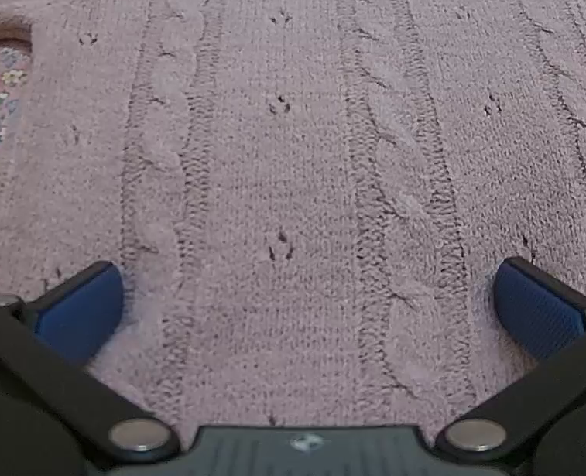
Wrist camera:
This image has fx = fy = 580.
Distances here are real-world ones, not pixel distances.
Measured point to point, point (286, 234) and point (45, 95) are 4.1 in apart.
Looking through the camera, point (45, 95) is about 7.4 in away.
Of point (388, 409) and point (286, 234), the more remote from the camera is point (286, 234).
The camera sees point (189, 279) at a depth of 5.9 in.
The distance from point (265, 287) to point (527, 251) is 2.8 in.
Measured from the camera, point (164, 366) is 5.4 in away.
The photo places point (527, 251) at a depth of 5.9 in.
